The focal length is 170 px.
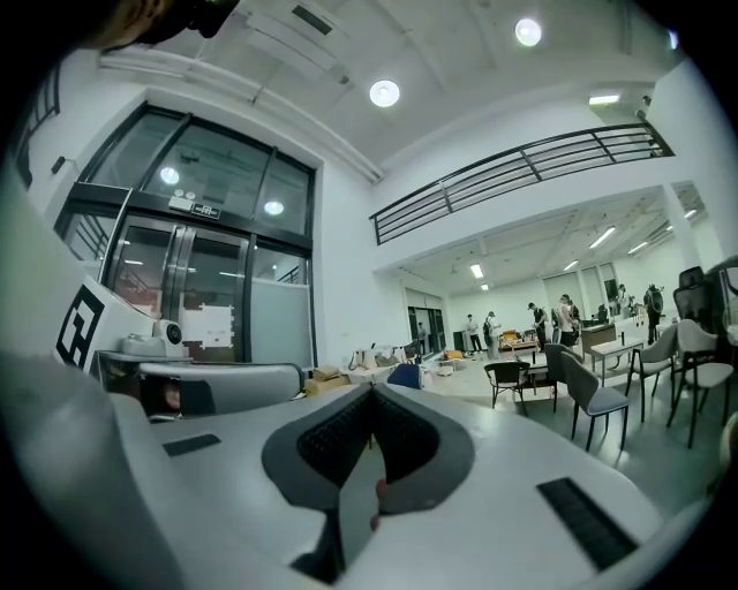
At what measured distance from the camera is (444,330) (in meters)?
6.518

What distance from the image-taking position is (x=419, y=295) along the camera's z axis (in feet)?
18.314

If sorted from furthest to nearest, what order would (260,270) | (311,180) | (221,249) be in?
(311,180), (260,270), (221,249)

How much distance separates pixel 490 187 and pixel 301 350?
3.907 metres

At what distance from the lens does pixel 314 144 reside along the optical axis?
281.6 cm

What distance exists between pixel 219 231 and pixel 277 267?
3.001 ft

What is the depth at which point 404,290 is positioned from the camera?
4.306m

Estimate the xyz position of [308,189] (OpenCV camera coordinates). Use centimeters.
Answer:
(-124.1, -205.5, 301.8)

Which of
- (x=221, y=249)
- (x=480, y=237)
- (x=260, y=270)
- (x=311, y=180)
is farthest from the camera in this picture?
(x=311, y=180)

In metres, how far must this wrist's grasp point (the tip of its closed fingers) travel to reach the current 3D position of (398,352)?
2.407

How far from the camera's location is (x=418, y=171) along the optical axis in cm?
316.5

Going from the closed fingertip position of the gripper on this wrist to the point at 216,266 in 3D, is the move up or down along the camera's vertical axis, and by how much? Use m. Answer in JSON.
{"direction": "up", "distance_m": 0.372}

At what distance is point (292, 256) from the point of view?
2553 mm

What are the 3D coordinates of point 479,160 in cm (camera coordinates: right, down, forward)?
(188.9, -235.7, 234.3)

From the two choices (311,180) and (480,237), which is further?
(311,180)

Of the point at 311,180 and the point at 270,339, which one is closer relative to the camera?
the point at 270,339

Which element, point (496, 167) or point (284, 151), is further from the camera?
point (284, 151)

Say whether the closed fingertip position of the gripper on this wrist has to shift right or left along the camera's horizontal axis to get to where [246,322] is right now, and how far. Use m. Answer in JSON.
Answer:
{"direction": "left", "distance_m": 1.452}

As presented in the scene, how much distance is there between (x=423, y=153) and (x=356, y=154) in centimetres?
144.8

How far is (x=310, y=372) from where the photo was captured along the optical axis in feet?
7.732

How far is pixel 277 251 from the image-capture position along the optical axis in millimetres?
2355

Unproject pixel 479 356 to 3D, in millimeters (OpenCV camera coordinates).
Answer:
(4071, 2374, 5833)

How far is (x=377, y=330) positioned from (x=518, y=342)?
5327mm

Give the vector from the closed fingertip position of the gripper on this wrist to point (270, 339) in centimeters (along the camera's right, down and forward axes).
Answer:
(-130.0, 53.0, 192.9)

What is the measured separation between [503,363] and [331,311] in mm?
2250

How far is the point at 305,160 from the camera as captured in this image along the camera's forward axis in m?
2.890

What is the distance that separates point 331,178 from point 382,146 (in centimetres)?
148.7
